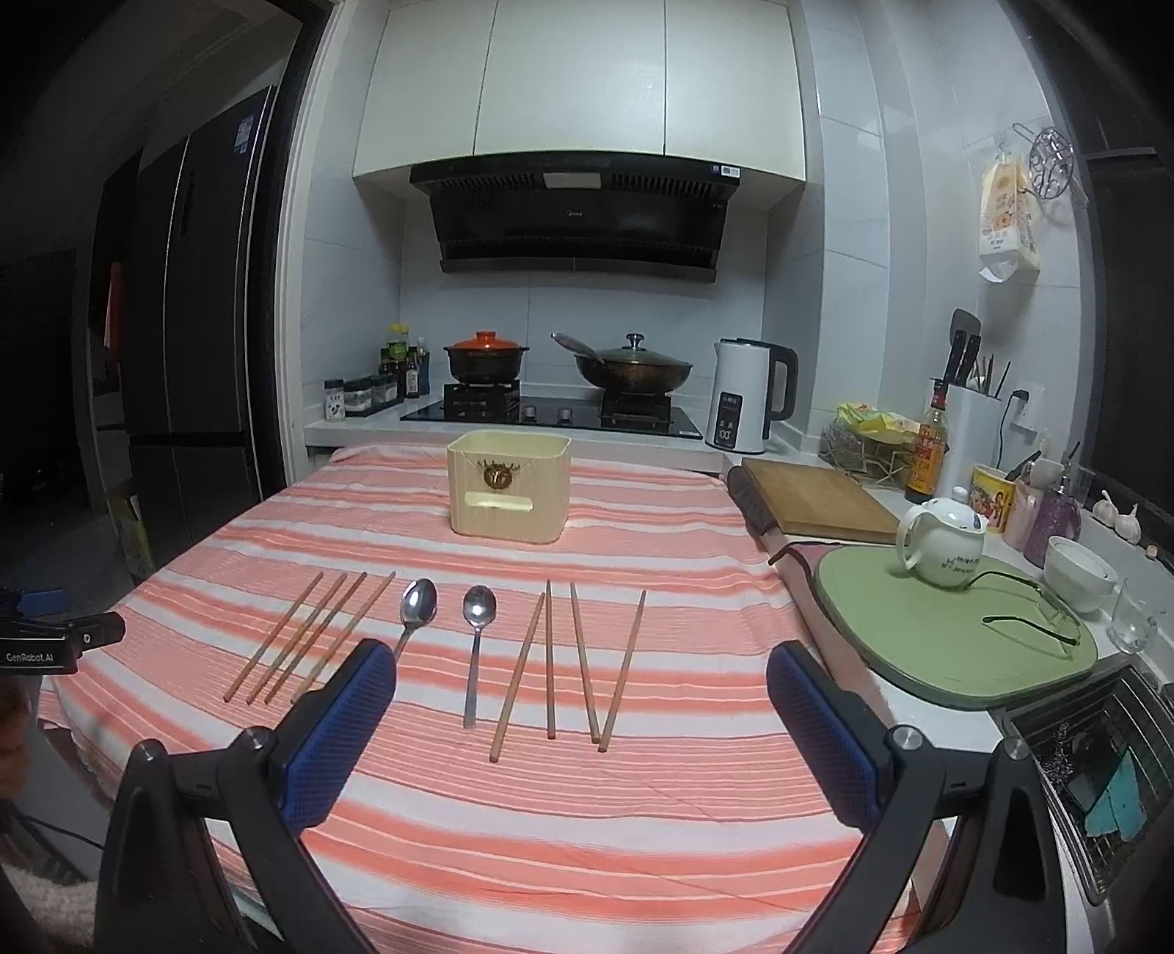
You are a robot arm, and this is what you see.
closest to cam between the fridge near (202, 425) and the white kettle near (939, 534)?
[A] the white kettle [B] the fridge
[A] the white kettle
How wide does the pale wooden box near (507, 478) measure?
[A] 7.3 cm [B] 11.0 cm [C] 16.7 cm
[C] 16.7 cm
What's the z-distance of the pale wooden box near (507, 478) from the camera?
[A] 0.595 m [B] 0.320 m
[A] 0.595 m
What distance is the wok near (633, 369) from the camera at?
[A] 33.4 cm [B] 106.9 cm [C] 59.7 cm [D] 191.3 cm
[B] 106.9 cm
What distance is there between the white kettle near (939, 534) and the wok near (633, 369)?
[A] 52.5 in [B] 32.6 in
[B] 32.6 in
